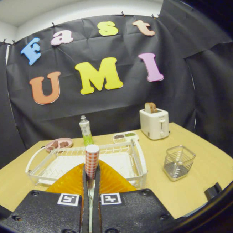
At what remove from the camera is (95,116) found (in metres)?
0.953

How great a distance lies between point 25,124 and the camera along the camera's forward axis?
874 mm

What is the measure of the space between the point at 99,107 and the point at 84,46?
0.681m

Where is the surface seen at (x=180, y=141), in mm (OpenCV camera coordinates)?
(385, 162, 582)

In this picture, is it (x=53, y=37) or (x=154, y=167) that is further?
(x=53, y=37)

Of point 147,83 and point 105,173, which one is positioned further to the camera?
point 147,83

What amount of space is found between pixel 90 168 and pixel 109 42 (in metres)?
1.130

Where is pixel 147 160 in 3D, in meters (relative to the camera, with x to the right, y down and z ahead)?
(0.148, 0.219, 0.467)

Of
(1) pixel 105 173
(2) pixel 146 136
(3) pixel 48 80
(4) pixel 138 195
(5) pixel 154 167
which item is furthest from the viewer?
(3) pixel 48 80

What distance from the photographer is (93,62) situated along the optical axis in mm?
880

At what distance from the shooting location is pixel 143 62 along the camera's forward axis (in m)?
0.918

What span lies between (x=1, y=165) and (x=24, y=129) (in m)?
0.513

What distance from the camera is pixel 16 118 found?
0.827m

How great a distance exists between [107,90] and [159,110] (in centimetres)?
46.2

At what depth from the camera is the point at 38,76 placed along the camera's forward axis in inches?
32.52

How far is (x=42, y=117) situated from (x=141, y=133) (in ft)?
2.855

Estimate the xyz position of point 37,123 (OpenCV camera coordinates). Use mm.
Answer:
(-727, 72, 887)

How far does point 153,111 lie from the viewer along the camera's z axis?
0.720 meters

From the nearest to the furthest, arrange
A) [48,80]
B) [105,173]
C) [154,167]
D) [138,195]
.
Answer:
[138,195] → [105,173] → [154,167] → [48,80]

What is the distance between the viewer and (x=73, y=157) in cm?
52.2

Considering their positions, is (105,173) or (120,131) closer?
(105,173)

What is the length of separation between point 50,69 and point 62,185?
1.082 meters

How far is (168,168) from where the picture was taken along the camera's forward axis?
1.136ft
